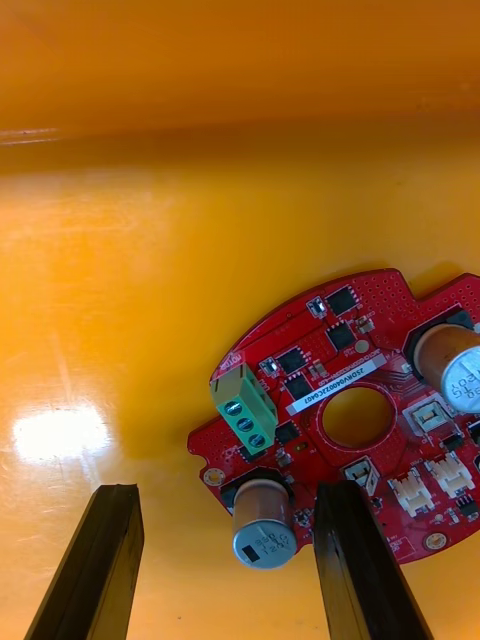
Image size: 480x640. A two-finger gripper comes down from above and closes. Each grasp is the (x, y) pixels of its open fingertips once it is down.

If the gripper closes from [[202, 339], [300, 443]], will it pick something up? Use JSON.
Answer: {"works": true}

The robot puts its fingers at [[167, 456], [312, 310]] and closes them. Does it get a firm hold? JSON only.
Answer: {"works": true}

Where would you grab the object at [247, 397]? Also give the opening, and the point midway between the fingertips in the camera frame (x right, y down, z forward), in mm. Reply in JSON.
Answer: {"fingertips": [[201, 436], [295, 357]], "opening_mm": 32, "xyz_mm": [4, 22, 98]}

